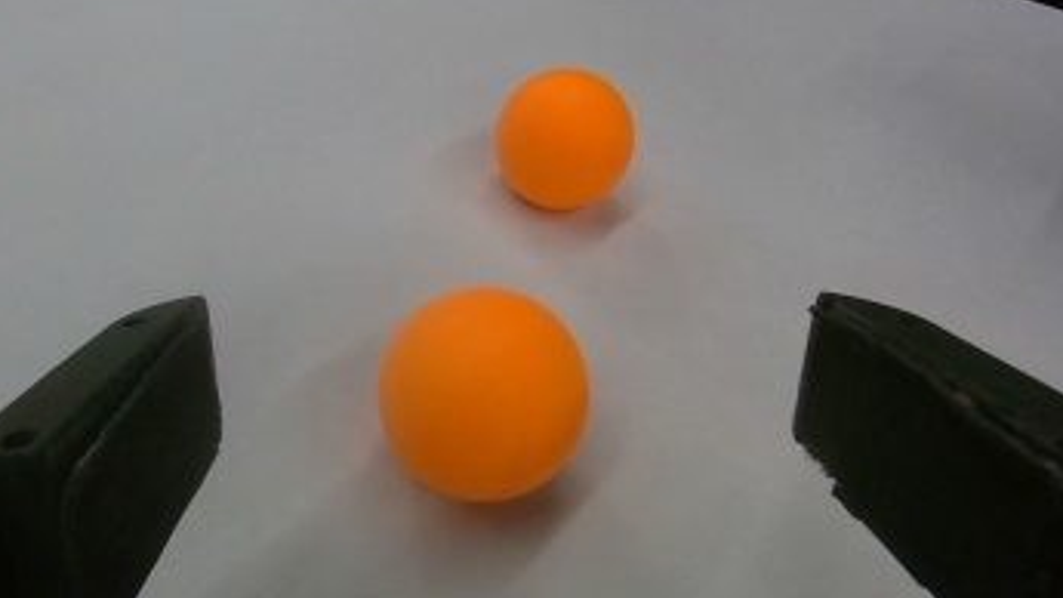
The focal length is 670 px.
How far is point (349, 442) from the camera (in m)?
0.141
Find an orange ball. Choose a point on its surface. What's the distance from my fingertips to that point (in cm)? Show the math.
Where the fingertips would meet: pixel (498, 328), depth ≈ 11.4 cm
Orange ball: pixel (482, 389), depth ≈ 11.1 cm
Ahead = object depth - fingertip depth = 11.1 - 11.4 = -0.3 cm
Right of the fingertips ≈ -0.3 cm
Down from the fingertips ≈ 1.0 cm
Total distance = √(ahead² + right² + down²) = √((-0.3)² + (-0.3)² + 1.0²) = 1.1 cm
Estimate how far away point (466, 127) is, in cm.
22.9
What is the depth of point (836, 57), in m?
0.303
